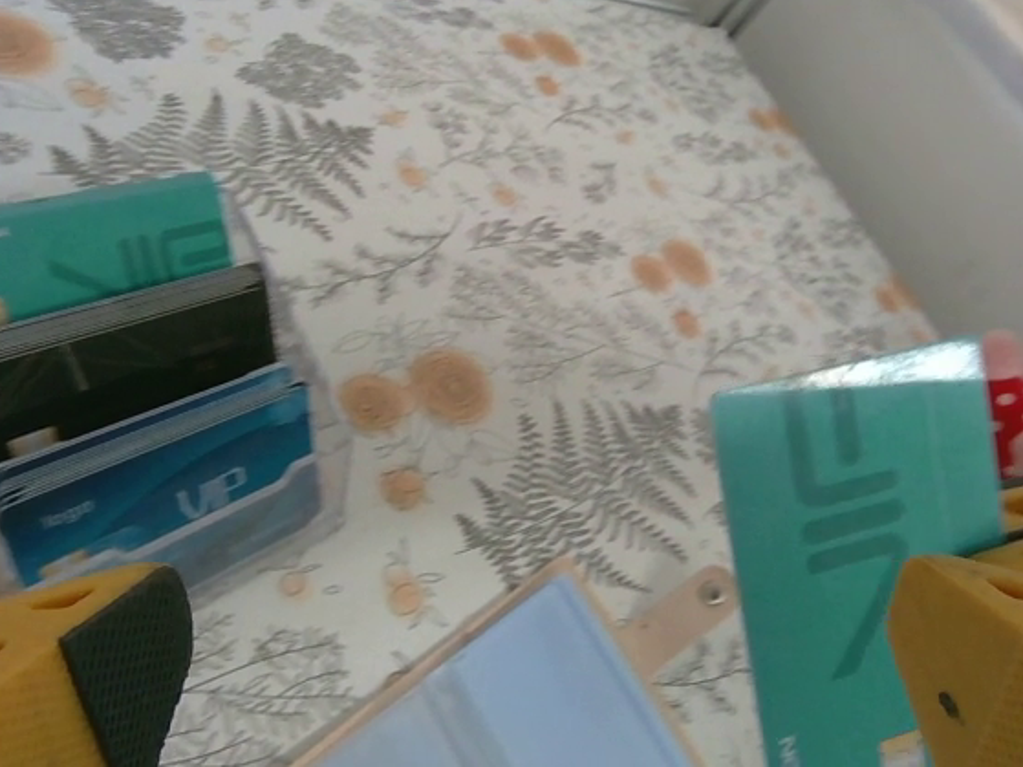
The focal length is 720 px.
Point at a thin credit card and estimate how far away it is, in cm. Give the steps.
Location: (35, 383)
Opposite edges: (94, 304), (130, 416)
Span in the image = √((130 − 94)² + (416 − 304)²) = 118 px
True span ≈ 3.5 cm
Depth = focal length × true span / span in the image = 720 × 3.5 / 118 = 21.4 cm
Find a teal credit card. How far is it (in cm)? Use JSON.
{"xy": [855, 465], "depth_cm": 12.5}
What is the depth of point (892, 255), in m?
0.720
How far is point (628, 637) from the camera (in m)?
0.309
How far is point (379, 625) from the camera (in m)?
0.263
